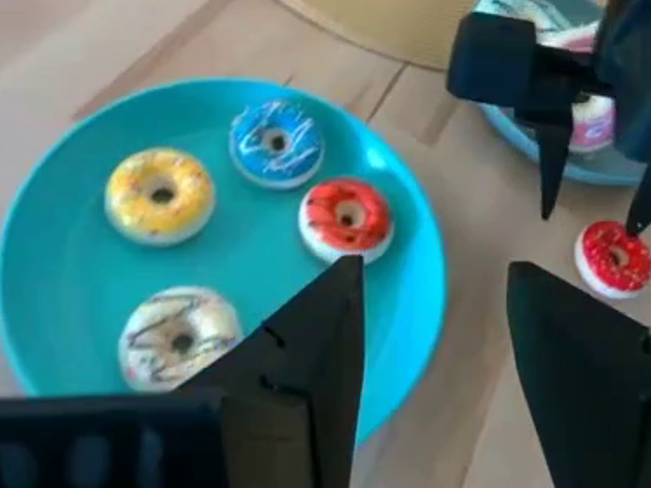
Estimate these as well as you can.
the larger teal plate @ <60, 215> left-right relation to gripper: left
left/right shift for the yellow donut @ <159, 192> (inches; count left as positive): 5
jaw alignment to the pale brown-striped donut @ <180, 328> (inches; count left and up as positive): 4, -4
the blue donut @ <277, 143> from gripper fingertips (inches): 9
